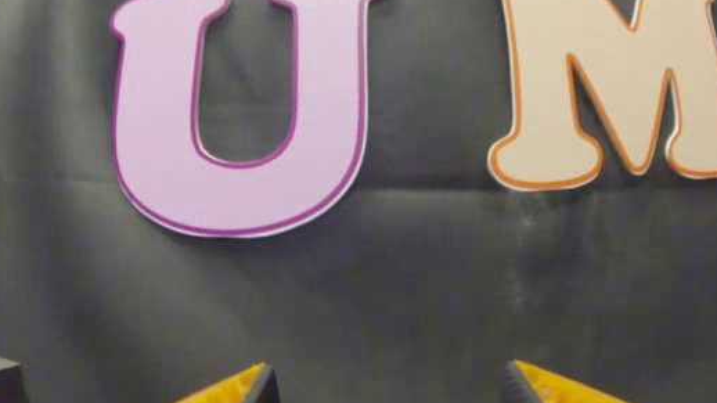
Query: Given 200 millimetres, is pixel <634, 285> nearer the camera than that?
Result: Nope
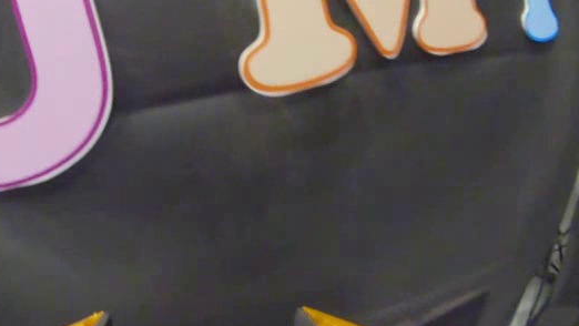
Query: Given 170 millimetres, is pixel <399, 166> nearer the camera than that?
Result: Nope
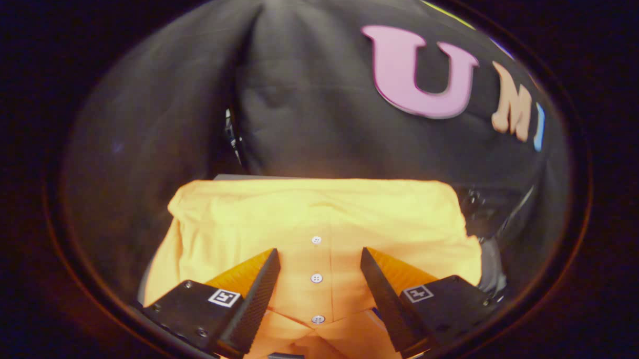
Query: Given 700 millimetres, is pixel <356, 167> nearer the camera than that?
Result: Yep
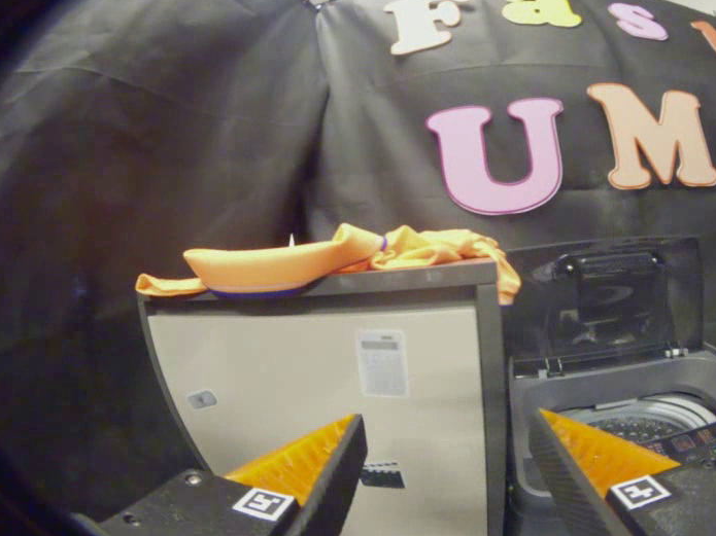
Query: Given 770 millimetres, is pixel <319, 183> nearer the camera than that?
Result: Nope
